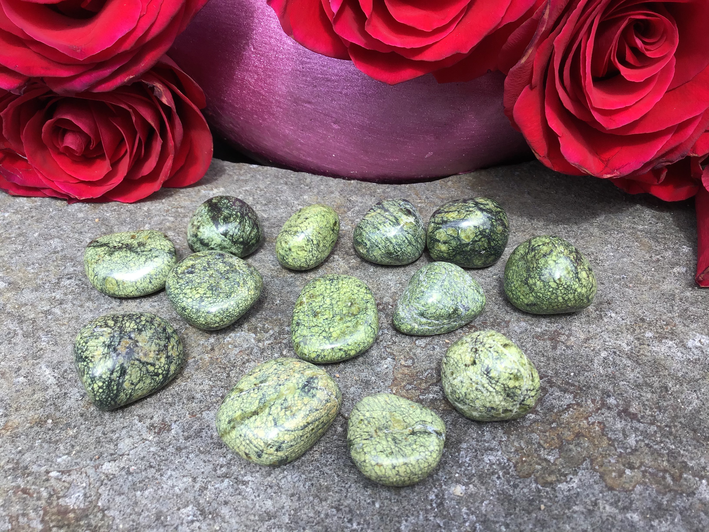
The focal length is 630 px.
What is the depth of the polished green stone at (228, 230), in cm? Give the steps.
Opposite edges: (187, 231), (262, 231)
Real size ~ 2.5 cm
Size in pixels = 262 - 187 = 75 px
Depth = focal length * real size / size in pixels = 630 * 2.5 / 75 = 21.0 cm
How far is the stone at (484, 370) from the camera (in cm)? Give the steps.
Opposite edges: (441, 376), (539, 377)
Real size ~ 2.4 cm
Size in pixels = sqrt((539 - 441)**2 + (377 - 376)**2) = 98 px
Depth = focal length * real size / size in pixels = 630 * 2.4 / 98 = 15.4 cm
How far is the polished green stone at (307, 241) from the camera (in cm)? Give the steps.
Opposite edges: (307, 206), (307, 269)
Real size ~ 2.2 cm
Size in pixels = 269 - 206 = 63 px
Depth = focal length * real size / size in pixels = 630 * 2.2 / 63 = 22.0 cm
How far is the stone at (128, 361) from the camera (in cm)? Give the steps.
Opposite edges: (73, 355), (183, 355)
Real size ~ 3.0 cm
Size in pixels = 183 - 73 = 110 px
Depth = focal length * real size / size in pixels = 630 * 3.0 / 110 = 17.2 cm
